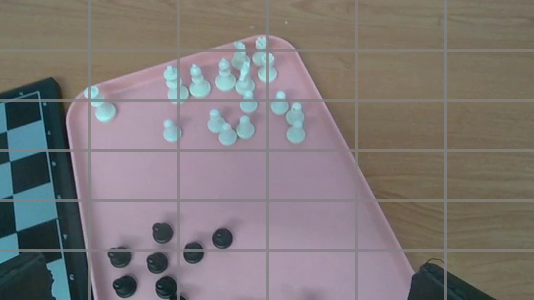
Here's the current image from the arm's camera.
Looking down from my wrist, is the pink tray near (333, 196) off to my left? no
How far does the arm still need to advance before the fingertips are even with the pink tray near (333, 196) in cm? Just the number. 18.3
